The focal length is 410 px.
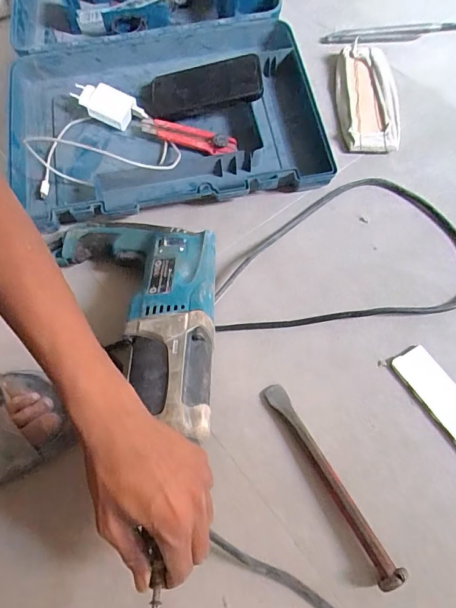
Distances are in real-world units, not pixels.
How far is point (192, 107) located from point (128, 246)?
0.25 meters

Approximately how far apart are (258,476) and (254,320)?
17.2 cm

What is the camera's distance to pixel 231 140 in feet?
1.88

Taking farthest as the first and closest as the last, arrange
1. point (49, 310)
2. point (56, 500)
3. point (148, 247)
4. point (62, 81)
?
point (62, 81) > point (148, 247) > point (56, 500) > point (49, 310)

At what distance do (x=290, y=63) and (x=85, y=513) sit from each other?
64.9 centimetres

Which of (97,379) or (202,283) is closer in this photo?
(97,379)

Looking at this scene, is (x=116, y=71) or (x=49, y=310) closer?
(x=49, y=310)

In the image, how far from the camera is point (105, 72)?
656mm

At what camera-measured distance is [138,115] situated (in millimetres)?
611

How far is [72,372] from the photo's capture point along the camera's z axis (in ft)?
0.94

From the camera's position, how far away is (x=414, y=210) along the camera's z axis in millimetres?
552

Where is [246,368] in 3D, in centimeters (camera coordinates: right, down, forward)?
(2.1, 7.3, 46.5)

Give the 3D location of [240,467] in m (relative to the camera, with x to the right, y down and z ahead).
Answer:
(0.013, 0.168, 0.419)

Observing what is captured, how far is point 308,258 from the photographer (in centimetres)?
52.6

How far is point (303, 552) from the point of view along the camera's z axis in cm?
38.4

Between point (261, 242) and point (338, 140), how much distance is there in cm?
21.6

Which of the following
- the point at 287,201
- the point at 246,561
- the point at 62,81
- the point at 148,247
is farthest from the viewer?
the point at 62,81

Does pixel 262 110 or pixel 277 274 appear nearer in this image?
pixel 277 274

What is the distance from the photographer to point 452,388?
446mm

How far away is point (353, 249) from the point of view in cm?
52.8

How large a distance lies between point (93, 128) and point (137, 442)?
505 millimetres

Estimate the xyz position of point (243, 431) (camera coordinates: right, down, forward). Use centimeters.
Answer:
(1.7, 13.5, 43.4)

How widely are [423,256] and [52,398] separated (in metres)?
0.47
